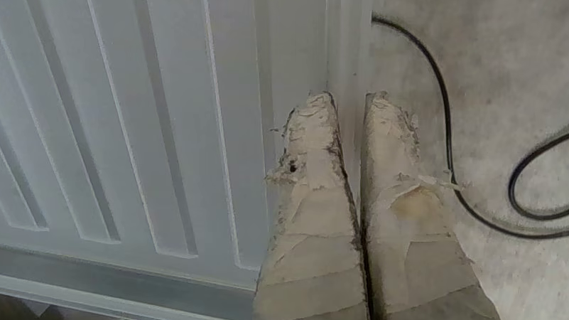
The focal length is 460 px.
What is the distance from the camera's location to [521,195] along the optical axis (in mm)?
523

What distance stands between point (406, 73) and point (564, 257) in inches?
11.81

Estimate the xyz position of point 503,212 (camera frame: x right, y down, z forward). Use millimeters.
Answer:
(259, 62, 531)

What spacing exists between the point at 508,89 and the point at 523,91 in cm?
1.7

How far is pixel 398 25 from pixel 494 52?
0.362ft

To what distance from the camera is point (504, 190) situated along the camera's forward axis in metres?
0.524

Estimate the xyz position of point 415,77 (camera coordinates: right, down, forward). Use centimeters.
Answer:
(14.6, -9.1, 49.9)

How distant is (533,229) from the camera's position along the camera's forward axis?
534mm

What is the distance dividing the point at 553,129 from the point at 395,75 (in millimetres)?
192

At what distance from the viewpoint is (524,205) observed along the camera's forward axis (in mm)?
527

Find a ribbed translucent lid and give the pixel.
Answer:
(66,56)

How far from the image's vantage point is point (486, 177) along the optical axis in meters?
0.521

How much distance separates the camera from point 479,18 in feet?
1.560

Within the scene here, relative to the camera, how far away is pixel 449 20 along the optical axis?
0.480m

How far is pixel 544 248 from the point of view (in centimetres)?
54.0
